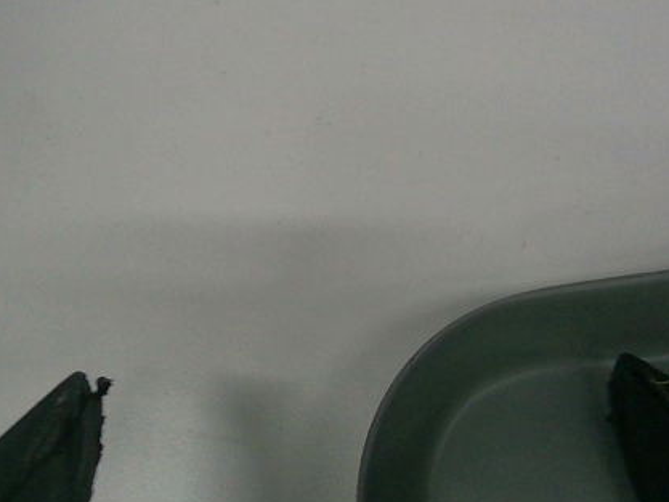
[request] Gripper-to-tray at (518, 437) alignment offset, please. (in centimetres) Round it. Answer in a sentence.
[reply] Move 3 centimetres right and 1 centimetre down to align with the tray at (518, 437).
